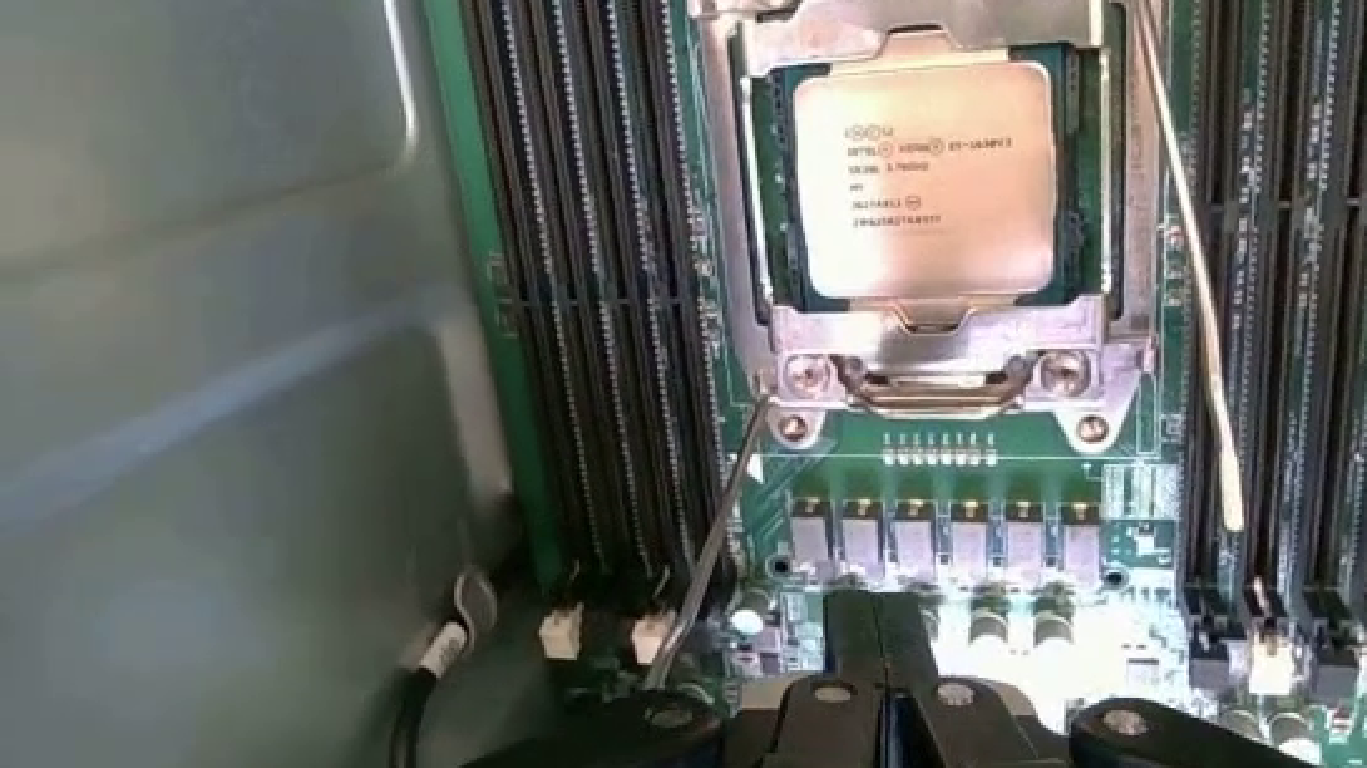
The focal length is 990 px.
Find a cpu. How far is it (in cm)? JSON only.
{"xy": [924, 179], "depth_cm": 16.7}
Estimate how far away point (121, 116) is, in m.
0.125
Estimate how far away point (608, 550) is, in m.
0.212
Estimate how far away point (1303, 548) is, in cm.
17.8
